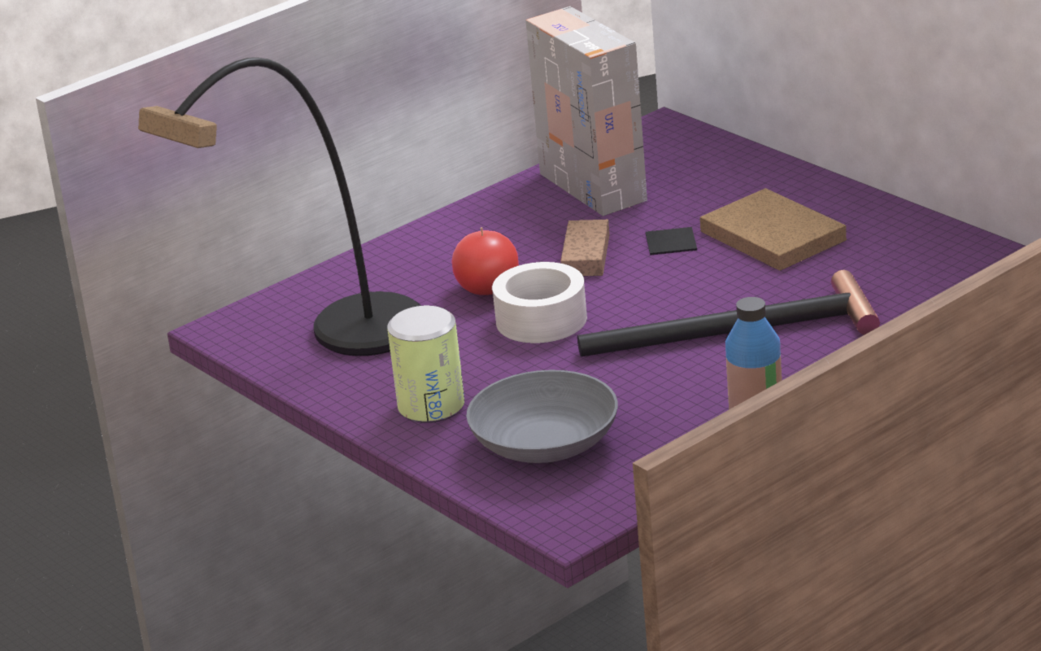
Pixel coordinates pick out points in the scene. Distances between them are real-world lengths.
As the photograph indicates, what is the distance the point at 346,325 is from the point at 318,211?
0.421 metres

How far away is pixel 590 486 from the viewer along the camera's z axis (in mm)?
2690

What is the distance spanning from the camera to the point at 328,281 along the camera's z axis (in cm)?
313.9

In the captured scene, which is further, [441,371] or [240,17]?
[240,17]

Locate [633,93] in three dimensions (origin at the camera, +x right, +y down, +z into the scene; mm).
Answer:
(138, -285, 3173)

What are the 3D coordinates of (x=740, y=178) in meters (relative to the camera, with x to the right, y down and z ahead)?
(0.279, -0.186, 3.283)

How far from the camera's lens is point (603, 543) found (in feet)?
8.523

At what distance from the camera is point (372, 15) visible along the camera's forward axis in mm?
3342

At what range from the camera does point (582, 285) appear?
2.972 meters

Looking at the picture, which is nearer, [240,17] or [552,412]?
[552,412]

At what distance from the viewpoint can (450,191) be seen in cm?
353.3

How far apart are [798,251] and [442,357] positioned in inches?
20.12

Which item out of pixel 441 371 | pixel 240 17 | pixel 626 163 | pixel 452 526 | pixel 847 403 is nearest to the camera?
pixel 847 403

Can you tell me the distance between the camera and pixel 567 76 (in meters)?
3.189

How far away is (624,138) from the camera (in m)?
3.194

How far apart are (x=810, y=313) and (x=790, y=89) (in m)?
0.448

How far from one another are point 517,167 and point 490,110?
0.351ft
